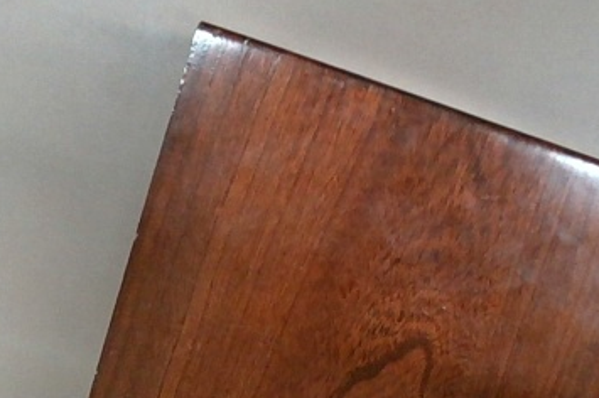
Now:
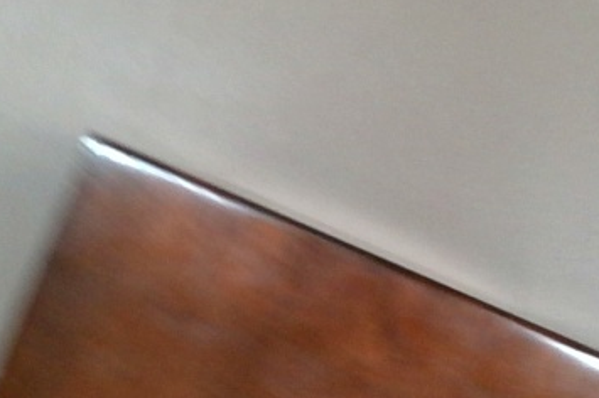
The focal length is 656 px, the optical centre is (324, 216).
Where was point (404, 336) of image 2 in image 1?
[490, 179]
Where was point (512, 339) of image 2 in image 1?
[582, 175]
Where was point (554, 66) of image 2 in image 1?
out of view
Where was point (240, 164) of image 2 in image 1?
[288, 36]
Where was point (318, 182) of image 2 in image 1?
[363, 49]
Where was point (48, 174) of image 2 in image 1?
[102, 60]
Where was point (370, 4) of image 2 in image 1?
out of view
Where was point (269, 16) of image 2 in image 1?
out of view
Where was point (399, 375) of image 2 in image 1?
[487, 211]
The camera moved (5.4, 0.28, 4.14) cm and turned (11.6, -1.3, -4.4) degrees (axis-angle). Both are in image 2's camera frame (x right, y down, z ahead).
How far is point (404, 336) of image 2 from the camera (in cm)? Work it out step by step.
In image 1: (490, 179)
Lens distortion: small
Without the rotation = (490, 179) rotated by (-11.6, 1.3, 4.4) degrees = (505, 326)
Shift in x = 505 - 404 = 101 px
Pixels from centre = 505 - 324 = 181 px
Depth = (focal length * move right - pixels from centre * move ahead) / shift = (656 * 5.4 - 181 * 4.14) / 101 = (3542.4 - 749.34) / 101 = 2793.06 / 101 = 27.7 cm
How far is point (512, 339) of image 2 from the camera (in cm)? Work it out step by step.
In image 1: (582, 175)
Lens distortion: small
Without the rotation = (582, 175) rotated by (-11.6, 1.3, 4.4) degrees = (600, 330)
Shift in x = 600 - 512 = 88 px
Pixels from centre = 600 - 324 = 276 px
Depth = (focal length * move right - pixels from centre * move ahead) / shift = (656 * 5.4 - 276 * 4.14) / 88 = (3542.4 - 1142.64) / 88 = 2399.76 / 88 = 27.3 cm
